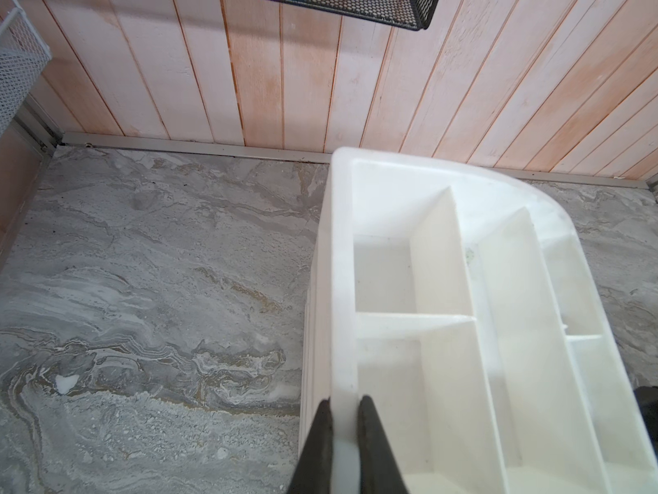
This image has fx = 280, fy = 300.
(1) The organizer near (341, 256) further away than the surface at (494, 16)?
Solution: No.
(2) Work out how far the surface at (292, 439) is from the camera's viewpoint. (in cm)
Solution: Looking through the camera, the surface at (292, 439) is about 30.3 cm away.
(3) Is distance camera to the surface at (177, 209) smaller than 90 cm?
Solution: Yes.
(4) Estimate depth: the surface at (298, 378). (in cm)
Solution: The surface at (298, 378) is at a depth of 32.9 cm.
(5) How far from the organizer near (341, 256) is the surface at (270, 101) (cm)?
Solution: The distance separating the surface at (270, 101) and the organizer near (341, 256) is roughly 38.8 cm.
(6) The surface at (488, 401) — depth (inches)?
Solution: From the viewpoint of this photo, the surface at (488, 401) is 5.0 in away.
